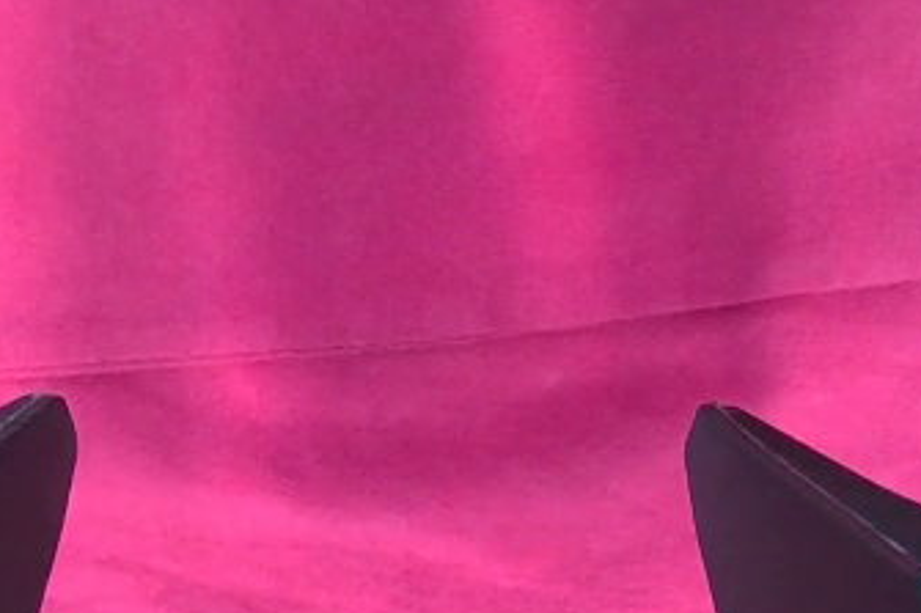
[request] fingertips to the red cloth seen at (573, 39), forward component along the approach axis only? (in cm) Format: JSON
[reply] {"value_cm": 4.1}
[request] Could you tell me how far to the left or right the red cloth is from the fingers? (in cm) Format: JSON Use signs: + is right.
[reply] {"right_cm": 2.8}
